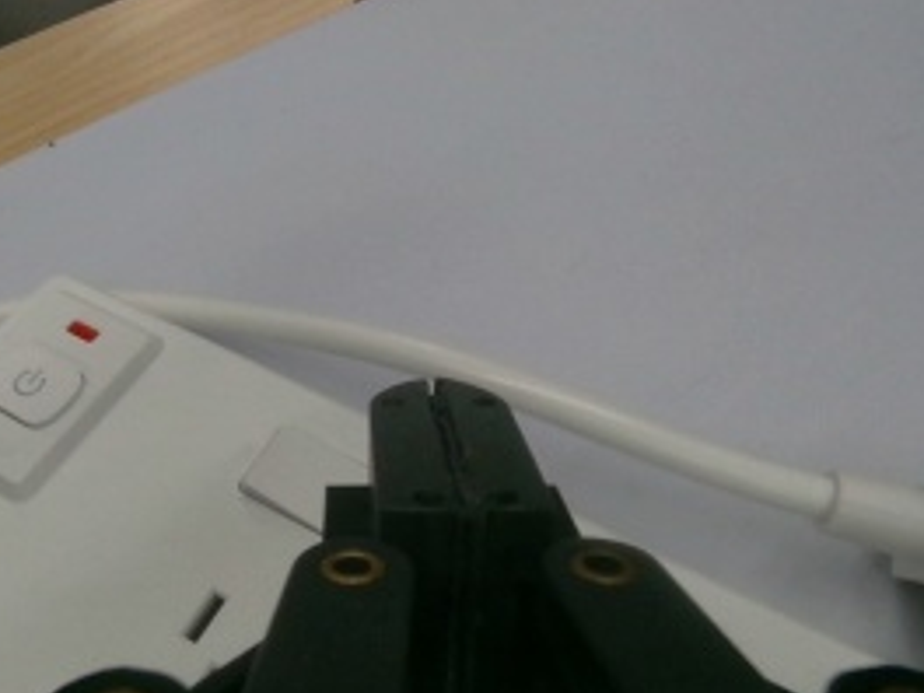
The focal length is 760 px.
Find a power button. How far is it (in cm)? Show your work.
Pixel: (33, 379)
Opposite edges: (14, 414), (50, 351)
Span in pixels = √((50 - 14)² + (414 - 351)²) = 73 px
Physical span ≈ 1.3 cm
Distance from the camera = focal length · physical span / span in pixels = 760 · 1.3 / 73 = 13.5 cm
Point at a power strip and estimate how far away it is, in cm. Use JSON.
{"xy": [64, 533], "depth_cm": 12.1}
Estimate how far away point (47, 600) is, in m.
0.115
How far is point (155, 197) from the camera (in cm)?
20.1
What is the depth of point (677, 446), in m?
0.126
